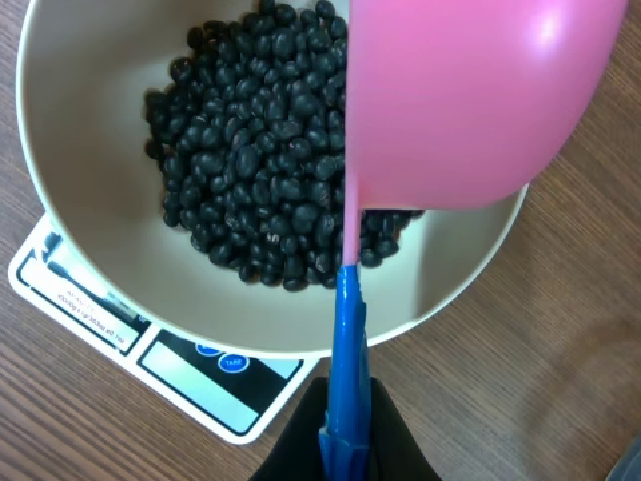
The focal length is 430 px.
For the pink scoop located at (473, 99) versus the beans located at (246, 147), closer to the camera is the pink scoop.
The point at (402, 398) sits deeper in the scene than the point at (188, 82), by 0.06 m.
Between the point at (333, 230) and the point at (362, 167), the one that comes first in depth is the point at (362, 167).
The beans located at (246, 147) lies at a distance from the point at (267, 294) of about 0.06 m.
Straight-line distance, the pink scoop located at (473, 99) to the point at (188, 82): 0.15 m.
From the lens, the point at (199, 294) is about 0.17 m away.
